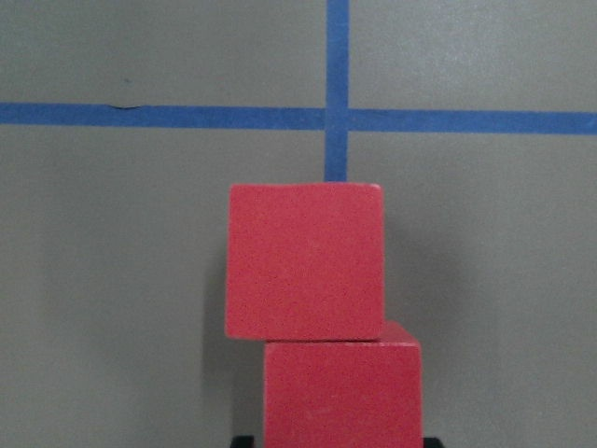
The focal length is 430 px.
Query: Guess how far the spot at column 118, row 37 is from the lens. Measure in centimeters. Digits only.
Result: 19.9
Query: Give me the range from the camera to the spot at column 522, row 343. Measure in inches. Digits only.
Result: 7.2
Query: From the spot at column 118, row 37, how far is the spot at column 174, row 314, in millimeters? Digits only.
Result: 129
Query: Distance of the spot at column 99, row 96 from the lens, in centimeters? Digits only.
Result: 19.7
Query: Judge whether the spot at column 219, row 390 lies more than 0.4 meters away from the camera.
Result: no
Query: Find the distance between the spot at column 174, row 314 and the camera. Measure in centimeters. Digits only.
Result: 19.0
